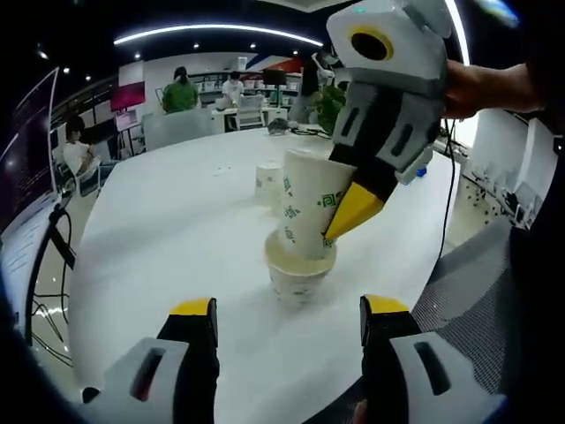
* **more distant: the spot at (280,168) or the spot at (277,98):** the spot at (277,98)
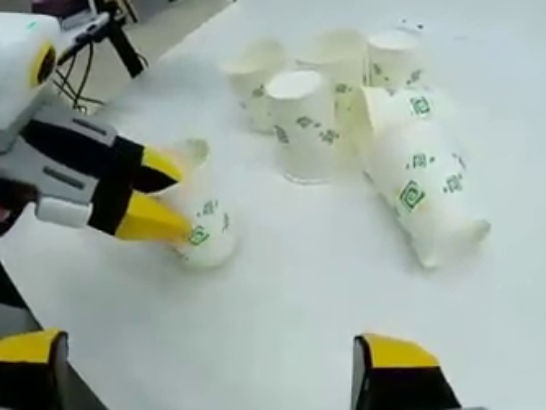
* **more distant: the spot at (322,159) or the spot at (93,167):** the spot at (322,159)
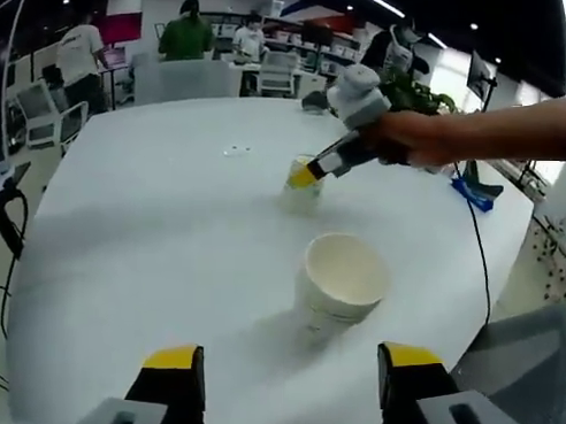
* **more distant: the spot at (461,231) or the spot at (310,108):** the spot at (310,108)
